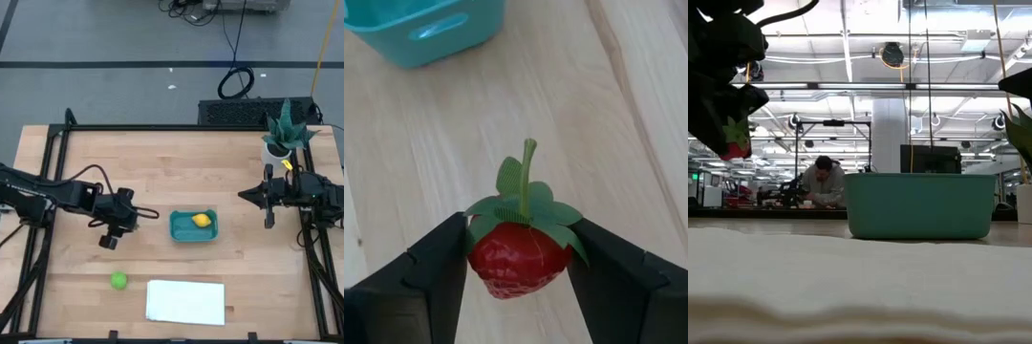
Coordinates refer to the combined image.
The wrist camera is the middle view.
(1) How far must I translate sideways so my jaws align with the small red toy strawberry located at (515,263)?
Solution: Left 0.4 cm.
